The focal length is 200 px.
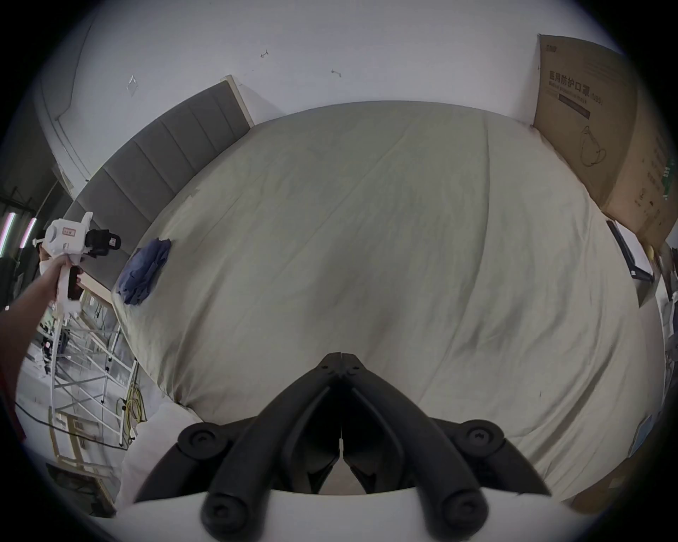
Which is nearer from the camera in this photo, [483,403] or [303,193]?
[483,403]

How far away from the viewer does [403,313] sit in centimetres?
19.8

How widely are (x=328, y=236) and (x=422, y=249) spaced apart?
0.129 meters

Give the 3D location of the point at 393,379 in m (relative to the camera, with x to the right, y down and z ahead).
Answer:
(0.052, 0.101, 0.167)

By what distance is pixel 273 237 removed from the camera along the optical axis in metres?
0.306

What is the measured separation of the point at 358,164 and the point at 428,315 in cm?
31.9

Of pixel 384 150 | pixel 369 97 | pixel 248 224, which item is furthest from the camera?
pixel 369 97

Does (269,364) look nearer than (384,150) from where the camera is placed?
Yes

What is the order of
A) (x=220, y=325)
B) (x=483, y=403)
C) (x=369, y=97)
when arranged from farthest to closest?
(x=369, y=97) → (x=220, y=325) → (x=483, y=403)

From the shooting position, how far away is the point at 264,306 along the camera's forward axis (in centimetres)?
24.2

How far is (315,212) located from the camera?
1.031 feet

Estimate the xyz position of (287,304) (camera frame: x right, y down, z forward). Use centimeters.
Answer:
(-6.2, 4.0, 23.5)

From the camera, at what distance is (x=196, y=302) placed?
27.8cm

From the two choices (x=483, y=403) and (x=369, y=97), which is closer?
(x=483, y=403)

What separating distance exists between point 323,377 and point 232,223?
377 mm

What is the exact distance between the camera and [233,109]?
0.766m

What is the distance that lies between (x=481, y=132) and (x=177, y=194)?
1.124m

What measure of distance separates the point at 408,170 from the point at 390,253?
19.6 centimetres

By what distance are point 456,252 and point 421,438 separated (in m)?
0.229

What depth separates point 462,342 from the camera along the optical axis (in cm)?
16.8

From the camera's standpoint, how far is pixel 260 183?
424mm

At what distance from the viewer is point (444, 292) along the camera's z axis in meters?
0.201

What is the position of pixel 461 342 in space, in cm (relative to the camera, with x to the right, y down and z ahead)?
(12.1, 7.0, 16.8)
